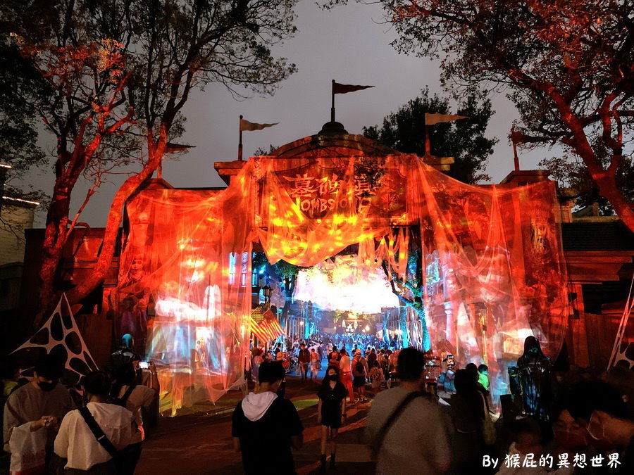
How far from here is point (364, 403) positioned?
52.7 ft

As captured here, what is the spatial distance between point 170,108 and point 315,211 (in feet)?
17.0

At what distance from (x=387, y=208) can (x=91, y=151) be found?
791 cm

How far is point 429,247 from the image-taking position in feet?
39.7

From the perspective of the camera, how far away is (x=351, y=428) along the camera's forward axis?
11.2 metres

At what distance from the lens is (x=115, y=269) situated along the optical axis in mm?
13383

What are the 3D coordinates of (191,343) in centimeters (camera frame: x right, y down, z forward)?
(-299, 253, 1159)

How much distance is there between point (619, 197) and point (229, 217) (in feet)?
29.9

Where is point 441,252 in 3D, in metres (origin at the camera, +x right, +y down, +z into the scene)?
(2.94, 0.37, 11.46)

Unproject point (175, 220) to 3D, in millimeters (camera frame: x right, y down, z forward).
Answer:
(-3760, -448, 12828)

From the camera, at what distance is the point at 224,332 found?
11484 mm

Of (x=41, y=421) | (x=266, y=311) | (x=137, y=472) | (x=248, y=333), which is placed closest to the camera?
(x=41, y=421)

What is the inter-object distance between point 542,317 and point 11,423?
10.5 m

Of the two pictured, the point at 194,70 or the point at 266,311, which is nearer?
the point at 194,70

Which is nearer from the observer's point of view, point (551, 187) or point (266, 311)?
point (551, 187)

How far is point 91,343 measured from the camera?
41.2ft

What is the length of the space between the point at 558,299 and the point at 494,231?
2103mm

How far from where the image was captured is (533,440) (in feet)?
10.9

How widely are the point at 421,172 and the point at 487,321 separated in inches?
161

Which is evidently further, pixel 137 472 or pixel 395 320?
pixel 395 320

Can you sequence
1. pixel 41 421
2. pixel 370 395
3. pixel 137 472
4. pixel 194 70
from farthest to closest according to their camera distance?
pixel 370 395 > pixel 194 70 > pixel 137 472 > pixel 41 421

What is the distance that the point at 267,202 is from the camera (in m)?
13.0

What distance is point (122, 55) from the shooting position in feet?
43.6
